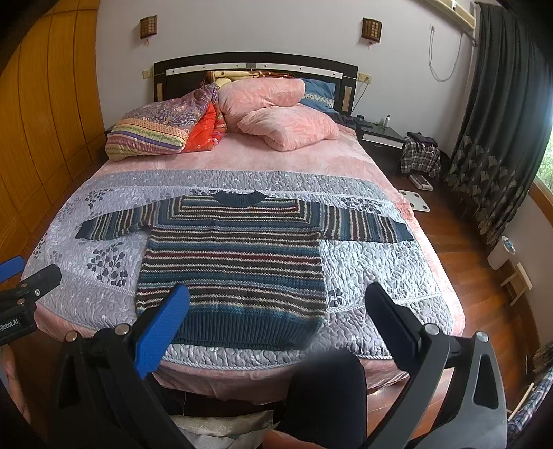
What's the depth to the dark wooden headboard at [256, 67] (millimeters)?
About 1484 mm

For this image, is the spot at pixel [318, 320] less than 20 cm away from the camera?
No

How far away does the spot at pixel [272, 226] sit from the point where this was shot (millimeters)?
About 681 mm

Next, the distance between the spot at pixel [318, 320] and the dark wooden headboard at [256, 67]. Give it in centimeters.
About 194.4 cm

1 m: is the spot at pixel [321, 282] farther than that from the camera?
No

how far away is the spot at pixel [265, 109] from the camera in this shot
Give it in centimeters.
About 111.9 cm

